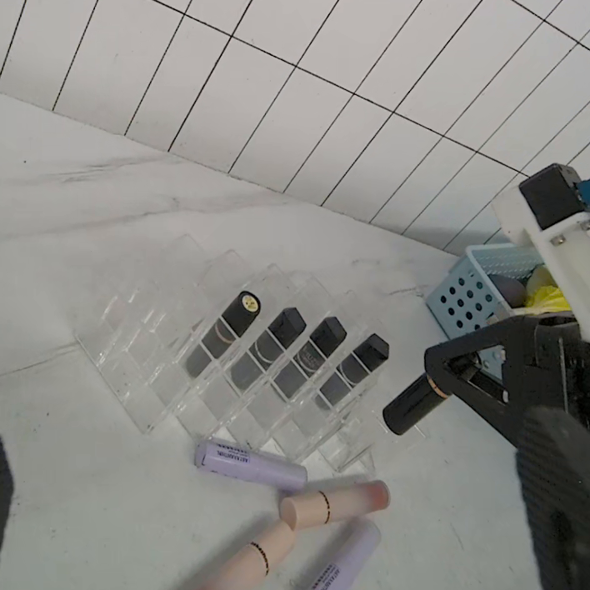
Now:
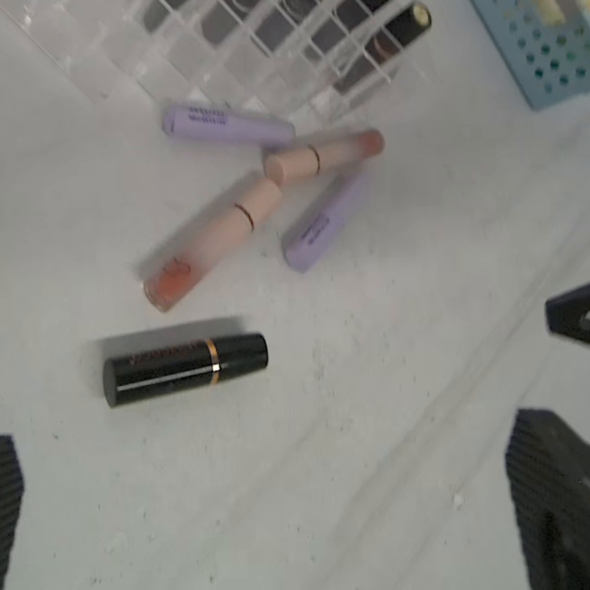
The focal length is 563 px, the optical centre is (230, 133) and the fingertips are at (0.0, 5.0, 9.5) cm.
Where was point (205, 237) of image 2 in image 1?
[224, 574]
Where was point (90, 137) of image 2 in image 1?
[135, 463]
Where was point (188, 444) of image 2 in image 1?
out of view
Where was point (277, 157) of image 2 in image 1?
[291, 500]
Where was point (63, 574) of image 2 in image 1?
out of view
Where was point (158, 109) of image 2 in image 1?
[192, 443]
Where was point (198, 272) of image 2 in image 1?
out of view
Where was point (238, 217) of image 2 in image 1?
[255, 558]
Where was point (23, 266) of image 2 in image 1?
[66, 583]
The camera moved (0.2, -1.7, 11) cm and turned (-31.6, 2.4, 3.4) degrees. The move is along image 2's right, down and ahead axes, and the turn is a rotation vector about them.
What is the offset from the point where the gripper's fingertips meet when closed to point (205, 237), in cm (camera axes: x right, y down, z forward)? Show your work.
Match in image 1: (224, 574)
Lens distortion: small, but non-square pixels can throw off triangulation
Depth by eye ≈ 29.3 cm
Right of the camera ≈ -1.3 cm
Down from the camera ≈ 5.1 cm
From the fingertips = (right, down, depth) - fingertips = (-1.3, 5.1, 29.3) - (0.0, 5.0, 9.5) = (-1.3, 0.1, 19.8) cm
Is that point where the fingertips would close? no
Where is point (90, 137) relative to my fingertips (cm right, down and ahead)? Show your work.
Match in image 1: (135, 463)
Lens distortion: small, but non-square pixels can throw off triangulation
Depth by eye ≈ 29.2 cm
Right of the camera = (x - centre x) * depth / focal length = (90 - 230) * 29.2 / 563 = -7.3 cm
Down from the camera = (y - centre y) * depth / focal length = (137 - 133) * 29.2 / 563 = 0.2 cm
From the fingertips = (right, down, depth) - fingertips = (-7.3, 0.2, 29.2) - (0.0, 5.0, 9.5) = (-7.3, -4.8, 19.7) cm
Is that point where the fingertips would close? no
